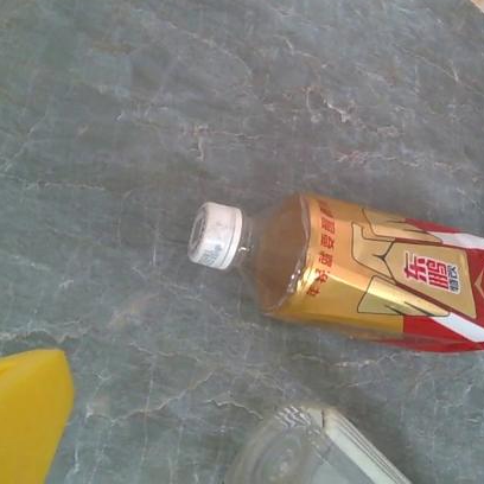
Operator: If the white ribbed plastic cap at x=218, y=225 started tipping sideways toward the gold-and-red-labelled bottle at x=361, y=271, which side of the white ribbed plastic cap at x=218, y=225, left or right as the camera sees it, would need a brace?
A. right
B. left
Robot: A
Operator: Which way should the camera pan to push the gold-and-red-labelled bottle at x=361, y=271 out of the frame as quickly as possible: right or left?
A. left
B. right
Robot: A
